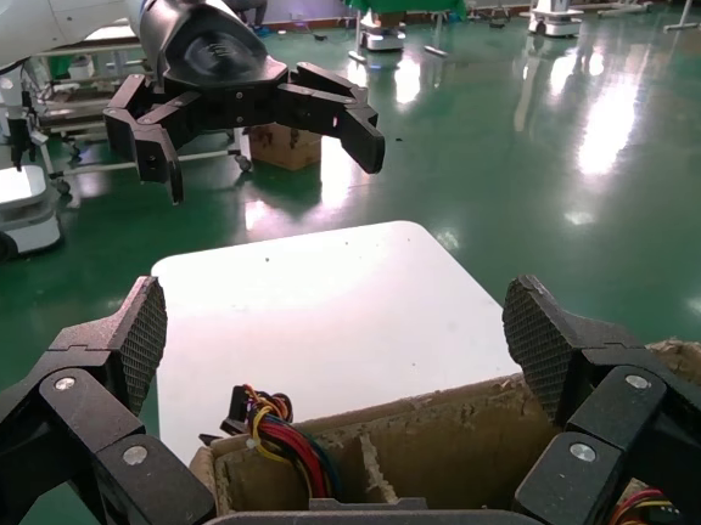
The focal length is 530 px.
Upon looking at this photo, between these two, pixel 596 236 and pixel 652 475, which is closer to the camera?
pixel 652 475

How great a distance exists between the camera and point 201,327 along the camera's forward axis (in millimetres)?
798

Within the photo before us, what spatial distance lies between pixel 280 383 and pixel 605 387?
0.635 metres

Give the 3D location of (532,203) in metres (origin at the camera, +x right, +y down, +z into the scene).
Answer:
(0.921, -0.302, 2.825)

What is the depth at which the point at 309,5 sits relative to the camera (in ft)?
21.078

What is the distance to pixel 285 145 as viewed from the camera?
10.570ft

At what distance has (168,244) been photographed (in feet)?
7.924

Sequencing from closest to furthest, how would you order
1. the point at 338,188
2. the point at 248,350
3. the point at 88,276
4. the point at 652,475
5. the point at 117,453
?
the point at 117,453
the point at 652,475
the point at 248,350
the point at 88,276
the point at 338,188

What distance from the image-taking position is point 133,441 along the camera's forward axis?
81 millimetres

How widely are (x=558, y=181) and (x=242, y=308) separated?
8.582 feet

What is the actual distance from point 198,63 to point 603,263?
234.6 centimetres

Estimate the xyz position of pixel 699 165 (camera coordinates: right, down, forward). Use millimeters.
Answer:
(1979, -553, 3230)

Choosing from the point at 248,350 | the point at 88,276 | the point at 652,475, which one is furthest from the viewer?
the point at 88,276

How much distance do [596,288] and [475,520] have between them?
2.343m

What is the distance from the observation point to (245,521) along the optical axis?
0.064 m

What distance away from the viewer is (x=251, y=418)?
0.361 m

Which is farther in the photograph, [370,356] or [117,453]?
[370,356]

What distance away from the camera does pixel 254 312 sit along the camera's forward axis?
0.834 metres

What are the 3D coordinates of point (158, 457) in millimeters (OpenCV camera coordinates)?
(-29, 30, 78)

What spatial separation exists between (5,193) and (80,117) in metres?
0.959

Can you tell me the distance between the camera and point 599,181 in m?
3.053

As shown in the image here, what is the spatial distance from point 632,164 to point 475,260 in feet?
4.961
